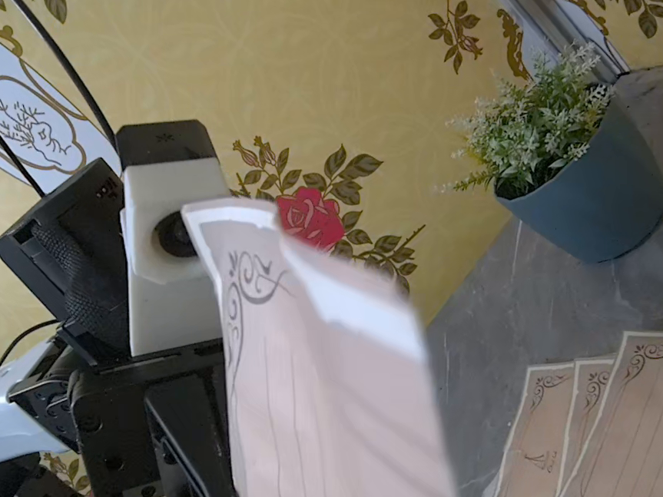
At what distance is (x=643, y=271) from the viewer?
48.8cm

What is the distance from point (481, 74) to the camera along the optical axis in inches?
29.55

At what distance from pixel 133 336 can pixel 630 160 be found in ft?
1.475

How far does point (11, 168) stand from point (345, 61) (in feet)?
1.428

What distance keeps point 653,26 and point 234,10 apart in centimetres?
49.7

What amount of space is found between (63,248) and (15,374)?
6.55 inches

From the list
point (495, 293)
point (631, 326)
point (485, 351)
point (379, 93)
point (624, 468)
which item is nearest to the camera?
point (624, 468)

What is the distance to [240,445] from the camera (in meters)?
0.139

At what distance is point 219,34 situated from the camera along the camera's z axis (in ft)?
2.222

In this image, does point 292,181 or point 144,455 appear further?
point 292,181

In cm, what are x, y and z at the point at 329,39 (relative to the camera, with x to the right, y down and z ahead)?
(-0.2, -24.3, 70.2)

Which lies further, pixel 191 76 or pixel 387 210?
pixel 387 210

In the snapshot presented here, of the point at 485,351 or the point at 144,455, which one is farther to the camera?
the point at 485,351

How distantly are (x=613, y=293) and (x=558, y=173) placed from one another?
130mm

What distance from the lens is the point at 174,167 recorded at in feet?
0.582

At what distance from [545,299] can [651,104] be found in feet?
0.877

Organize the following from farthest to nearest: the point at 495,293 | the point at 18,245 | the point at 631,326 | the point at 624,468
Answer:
1. the point at 495,293
2. the point at 631,326
3. the point at 624,468
4. the point at 18,245

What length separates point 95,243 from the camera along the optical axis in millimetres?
240

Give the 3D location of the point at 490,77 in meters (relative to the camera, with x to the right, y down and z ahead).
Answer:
(0.220, -0.214, 0.756)

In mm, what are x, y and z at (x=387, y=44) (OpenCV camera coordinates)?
(74, -242, 718)

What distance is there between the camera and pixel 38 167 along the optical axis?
659 millimetres

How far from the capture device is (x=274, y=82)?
70.0cm

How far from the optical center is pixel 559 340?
1.697 ft
